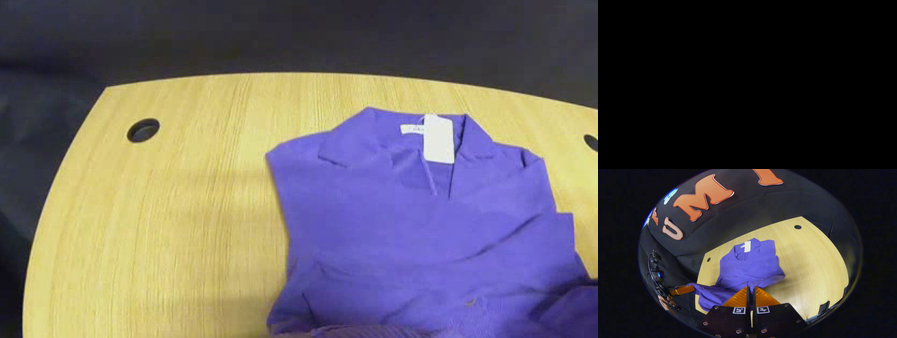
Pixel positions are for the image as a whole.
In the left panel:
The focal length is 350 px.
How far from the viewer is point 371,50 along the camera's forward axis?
23.32 inches

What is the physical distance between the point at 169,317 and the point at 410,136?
1.462ft

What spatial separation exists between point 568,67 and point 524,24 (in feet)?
0.579

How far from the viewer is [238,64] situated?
64.3cm

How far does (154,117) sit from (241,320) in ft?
1.439

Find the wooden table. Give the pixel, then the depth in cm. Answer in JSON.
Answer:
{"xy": [155, 255], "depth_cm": 41.1}

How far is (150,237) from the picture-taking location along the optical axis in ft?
1.414

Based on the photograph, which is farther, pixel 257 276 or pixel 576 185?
pixel 576 185

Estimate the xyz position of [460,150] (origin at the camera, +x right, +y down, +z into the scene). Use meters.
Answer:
(0.248, -0.039, 0.494)

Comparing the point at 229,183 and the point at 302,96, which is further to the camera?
the point at 302,96

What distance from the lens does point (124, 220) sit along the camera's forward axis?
453 mm

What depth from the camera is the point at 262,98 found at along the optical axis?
61.1 cm

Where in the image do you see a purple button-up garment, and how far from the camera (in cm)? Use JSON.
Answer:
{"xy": [433, 244], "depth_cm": 39.1}

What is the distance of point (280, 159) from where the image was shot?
489mm

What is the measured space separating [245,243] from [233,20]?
415mm

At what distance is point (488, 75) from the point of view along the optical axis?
0.604 metres

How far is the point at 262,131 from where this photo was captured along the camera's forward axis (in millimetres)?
559

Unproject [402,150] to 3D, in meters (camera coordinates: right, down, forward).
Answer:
(0.152, -0.034, 0.498)

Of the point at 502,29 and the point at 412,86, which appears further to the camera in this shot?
the point at 412,86
